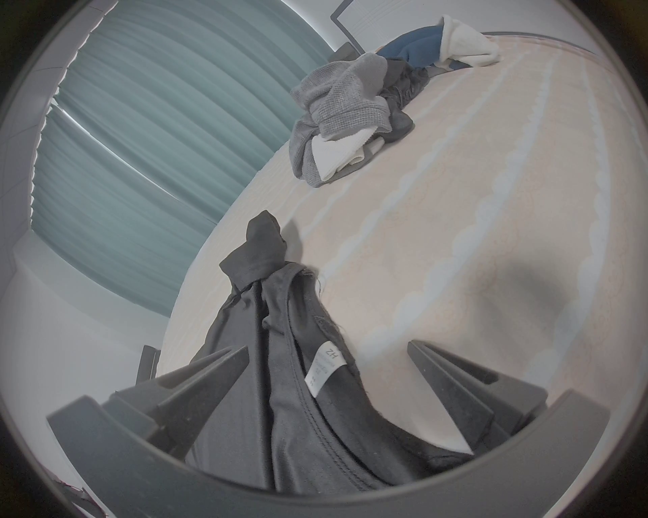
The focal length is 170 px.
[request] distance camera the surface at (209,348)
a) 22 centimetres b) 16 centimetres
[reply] a)
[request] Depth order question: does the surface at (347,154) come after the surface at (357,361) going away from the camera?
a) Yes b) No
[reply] a)
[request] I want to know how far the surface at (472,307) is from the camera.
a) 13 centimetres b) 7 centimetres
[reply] b)
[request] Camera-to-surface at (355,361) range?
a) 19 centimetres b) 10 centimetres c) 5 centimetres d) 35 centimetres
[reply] b)
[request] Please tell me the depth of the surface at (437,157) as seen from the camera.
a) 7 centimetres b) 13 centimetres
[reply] b)
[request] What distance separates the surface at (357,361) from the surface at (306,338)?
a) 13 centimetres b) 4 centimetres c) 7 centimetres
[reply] b)
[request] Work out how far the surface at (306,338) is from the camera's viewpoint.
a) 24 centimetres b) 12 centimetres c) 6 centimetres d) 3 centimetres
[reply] b)
